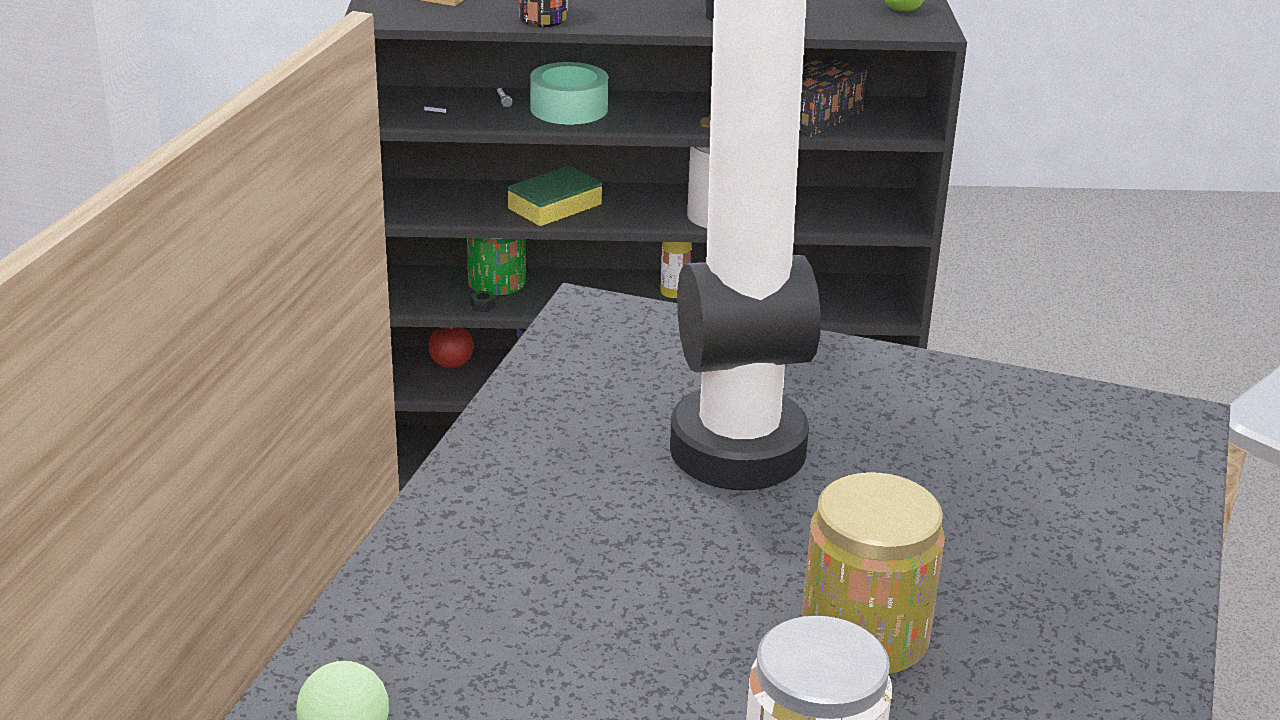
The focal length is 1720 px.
Compared with the jar at (877, 561), point (918, 333) is farther from the lens by 1.38 metres.
Compared with point (1045, 602), point (830, 339) is farther from the lens by 0.31 metres.
Compared with point (325, 506), point (25, 68) is farther from the lens by 0.98 metres.
From where the picture was taken, point (759, 314) is about 1.27 metres away.
